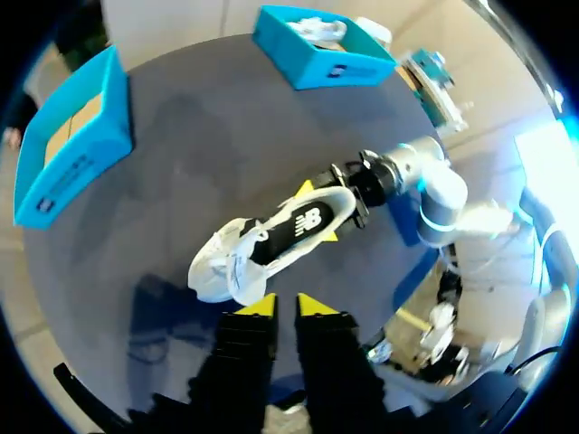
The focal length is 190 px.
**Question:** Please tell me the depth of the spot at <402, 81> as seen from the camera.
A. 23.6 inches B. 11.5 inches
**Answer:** A

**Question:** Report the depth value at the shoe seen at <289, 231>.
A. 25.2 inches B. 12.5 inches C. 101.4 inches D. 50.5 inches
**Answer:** B

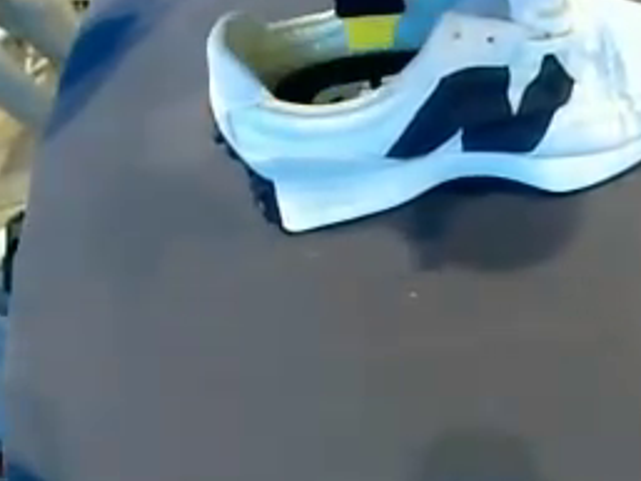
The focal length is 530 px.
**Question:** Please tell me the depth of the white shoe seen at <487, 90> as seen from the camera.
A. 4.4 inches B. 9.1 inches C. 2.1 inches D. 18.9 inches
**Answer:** B

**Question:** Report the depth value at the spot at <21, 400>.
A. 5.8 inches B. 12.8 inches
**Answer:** B

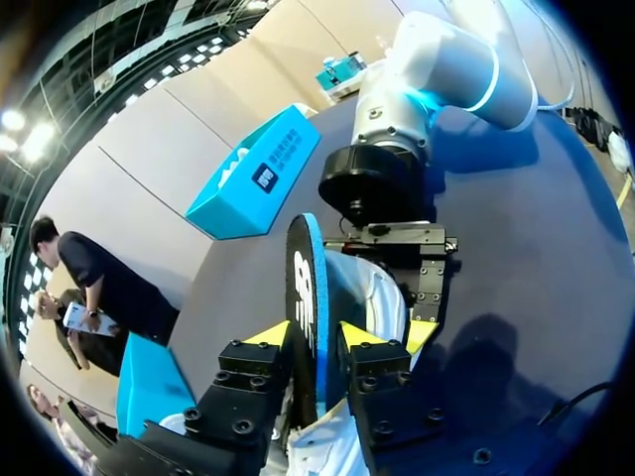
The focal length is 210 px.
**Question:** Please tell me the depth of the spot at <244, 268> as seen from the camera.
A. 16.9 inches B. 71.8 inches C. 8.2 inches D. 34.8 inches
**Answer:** A

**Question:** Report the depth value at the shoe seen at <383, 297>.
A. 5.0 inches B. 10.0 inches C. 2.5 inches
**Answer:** A

